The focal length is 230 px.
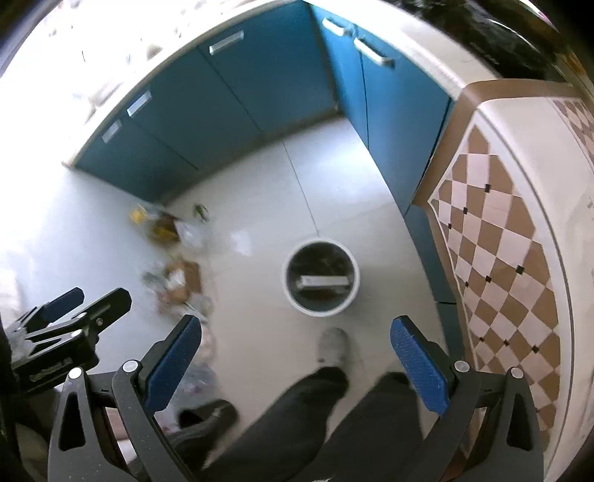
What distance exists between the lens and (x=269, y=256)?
105.0cm

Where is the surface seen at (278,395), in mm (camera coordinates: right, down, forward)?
(-77, 686, 922)

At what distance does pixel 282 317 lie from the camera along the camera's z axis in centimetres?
98.2

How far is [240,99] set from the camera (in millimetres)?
804

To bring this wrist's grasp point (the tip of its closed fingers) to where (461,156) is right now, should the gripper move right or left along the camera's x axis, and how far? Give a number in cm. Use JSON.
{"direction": "right", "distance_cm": 24.5}

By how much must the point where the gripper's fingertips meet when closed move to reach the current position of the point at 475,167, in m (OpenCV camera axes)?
(0.249, -0.151, 0.100)

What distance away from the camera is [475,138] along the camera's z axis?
0.669 feet

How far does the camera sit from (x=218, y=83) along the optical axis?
687 millimetres

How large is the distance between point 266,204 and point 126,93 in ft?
2.75

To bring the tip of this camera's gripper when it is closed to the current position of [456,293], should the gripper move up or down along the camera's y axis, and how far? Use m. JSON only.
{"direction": "down", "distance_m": 0.057}

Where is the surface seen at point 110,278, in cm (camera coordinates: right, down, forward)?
(-83.7, 13.0, 79.2)

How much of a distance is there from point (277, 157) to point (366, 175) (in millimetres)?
468

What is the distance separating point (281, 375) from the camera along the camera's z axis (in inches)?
36.85

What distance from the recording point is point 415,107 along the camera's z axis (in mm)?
339

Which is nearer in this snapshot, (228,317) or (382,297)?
(382,297)

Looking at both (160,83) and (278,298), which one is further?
(278,298)

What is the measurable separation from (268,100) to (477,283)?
1.00 metres

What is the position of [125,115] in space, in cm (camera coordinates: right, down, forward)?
(-68.7, -54.6, 61.9)

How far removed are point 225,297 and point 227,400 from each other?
576 millimetres

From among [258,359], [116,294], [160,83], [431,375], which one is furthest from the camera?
[258,359]

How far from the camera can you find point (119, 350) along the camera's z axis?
0.69 metres

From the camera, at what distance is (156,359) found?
0.07m

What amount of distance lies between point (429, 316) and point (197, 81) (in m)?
1.30

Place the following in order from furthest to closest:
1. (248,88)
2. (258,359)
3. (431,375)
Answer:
(258,359)
(248,88)
(431,375)

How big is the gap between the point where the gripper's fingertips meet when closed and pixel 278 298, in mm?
895

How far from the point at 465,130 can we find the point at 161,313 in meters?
1.32

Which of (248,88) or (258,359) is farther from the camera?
(258,359)
